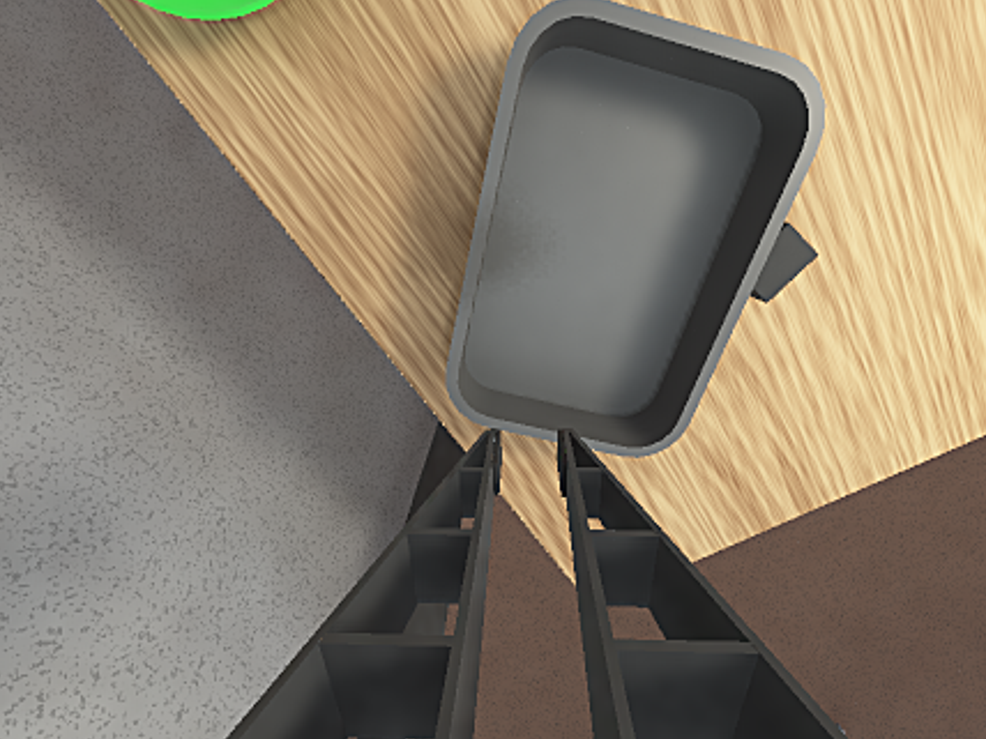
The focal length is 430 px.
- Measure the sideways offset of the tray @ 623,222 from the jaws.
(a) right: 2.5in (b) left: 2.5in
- (a) right: 2.5in
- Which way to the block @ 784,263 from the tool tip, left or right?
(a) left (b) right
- (b) right
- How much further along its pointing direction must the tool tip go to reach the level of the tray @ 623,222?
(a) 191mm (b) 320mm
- (a) 191mm
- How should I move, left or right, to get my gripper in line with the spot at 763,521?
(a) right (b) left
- (a) right
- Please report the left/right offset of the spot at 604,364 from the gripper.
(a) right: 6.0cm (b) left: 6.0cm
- (a) right: 6.0cm
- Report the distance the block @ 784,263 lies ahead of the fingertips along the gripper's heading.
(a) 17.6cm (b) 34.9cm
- (a) 17.6cm
